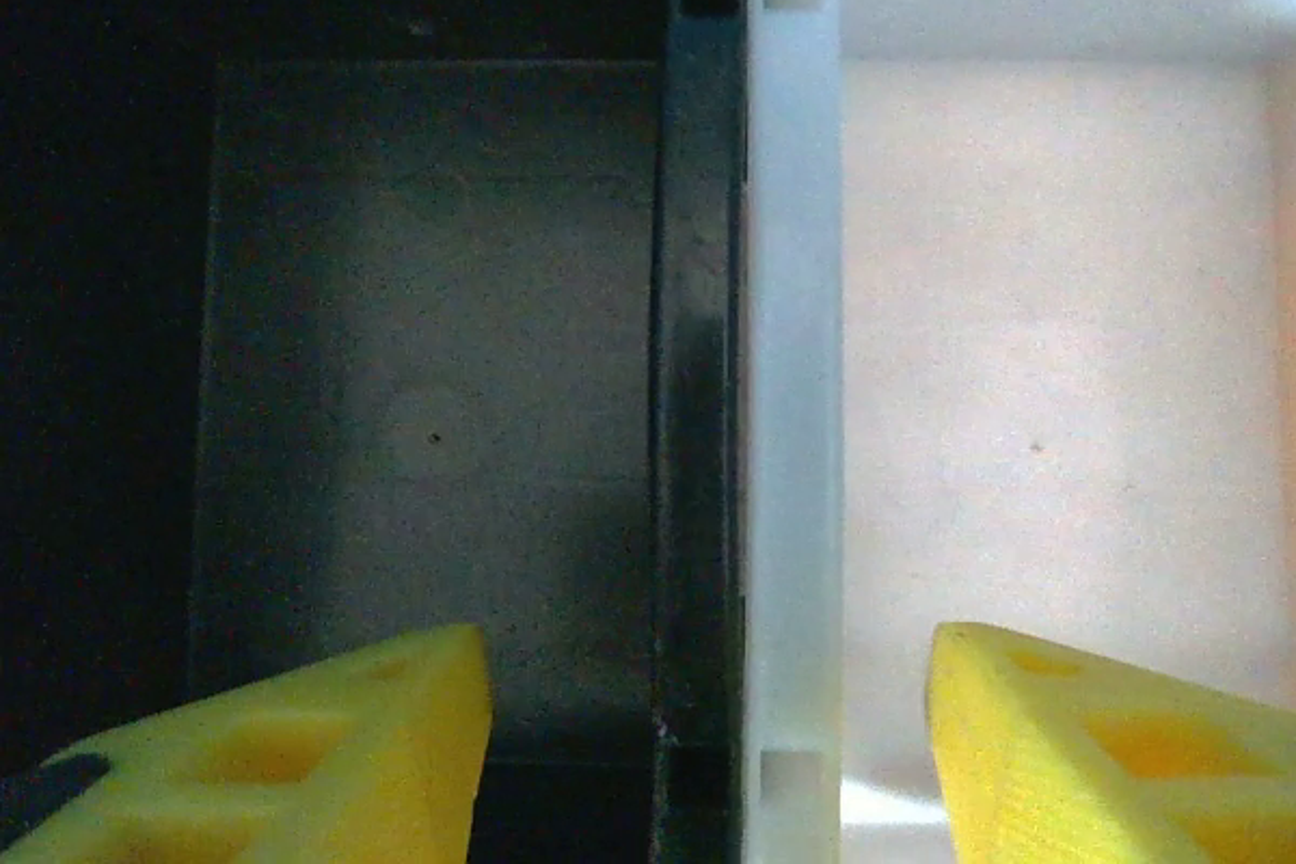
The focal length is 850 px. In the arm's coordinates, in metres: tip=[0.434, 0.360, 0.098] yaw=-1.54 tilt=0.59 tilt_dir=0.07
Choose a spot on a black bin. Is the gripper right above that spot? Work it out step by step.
Black bin: at (411, 368)
Where the gripper would land: (707, 668)
Error right in the picture ~ -0.063 m
Error up in the picture ~ 0.042 m
Picture right, in the arm's axes = (cos(yaw), sin(yaw)) = (cos(-1.54), sin(-1.54)) = (0.031, -1.000)
Picture up, in the arm's axes = (-sin(yaw), cos(yaw)) = (1.000, 0.031)
Move = error right * picture right + error up * picture up = -0.063 * (0.031, -1.000) + 0.042 * (1.000, 0.031) = (0.040, 0.064) m
New position = tip + move = (0.434, 0.360) + (0.040, 0.064) = (0.474, 0.424) m
Length of the move = sqrt(0.040**2 + 0.064**2) = 0.075 m
Lined up (within 0.02 m)? 0.075 >= 0.02, so no
